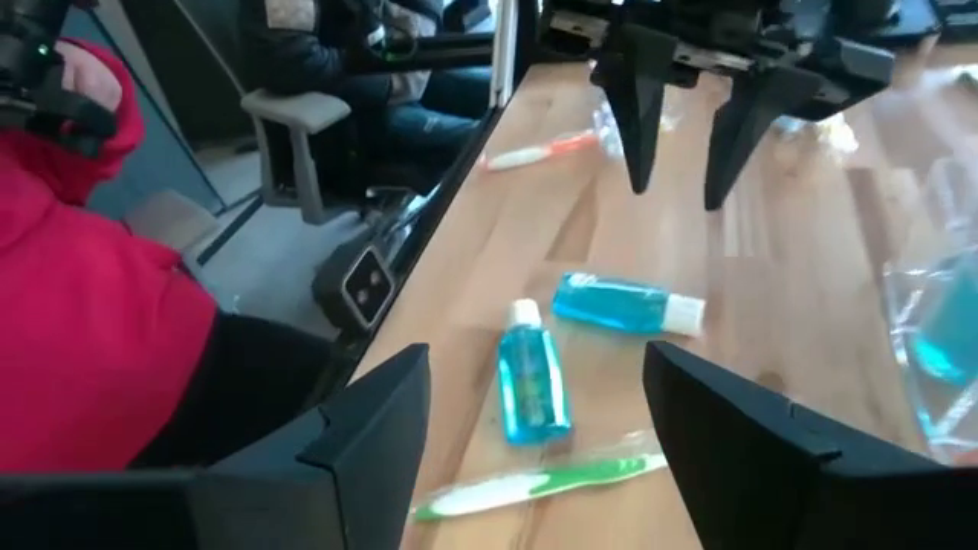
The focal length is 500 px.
1. What left-right and up-down translation of the end effector aligns it with the toothbrush @ (494,494), leaving depth alone?
[a] left 13 mm, then down 135 mm
[b] left 13 mm, then up 135 mm
[a] left 13 mm, then down 135 mm
2. Along the line the hand is pointing, how far ahead of the fingertips does the toothbrush @ (494,494) lie?
[a] 97 mm
[b] 48 mm
[a] 97 mm
